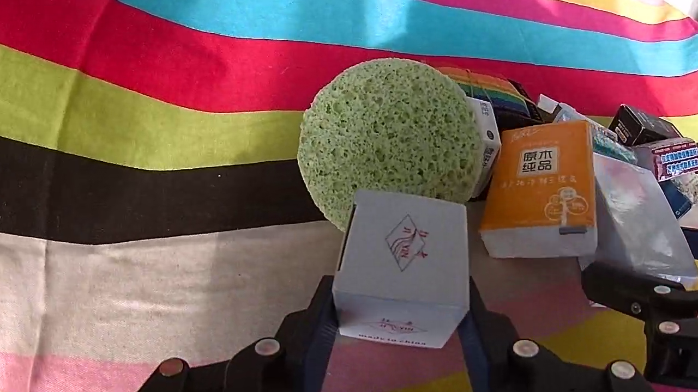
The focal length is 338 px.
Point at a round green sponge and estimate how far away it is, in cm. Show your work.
Location: (388, 141)
Edge pixels: (298, 161), (475, 118)
Span in the image = √((475 - 298)² + (161 - 118)²) = 182 px
True span ≈ 7.5 cm
Distance = focal length × true span / span in the image = 338 × 7.5 / 182 = 13.9 cm
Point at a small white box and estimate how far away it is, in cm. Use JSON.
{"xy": [402, 266], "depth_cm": 9.7}
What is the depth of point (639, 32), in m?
0.350
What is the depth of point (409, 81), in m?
0.128
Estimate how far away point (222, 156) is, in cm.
15.6
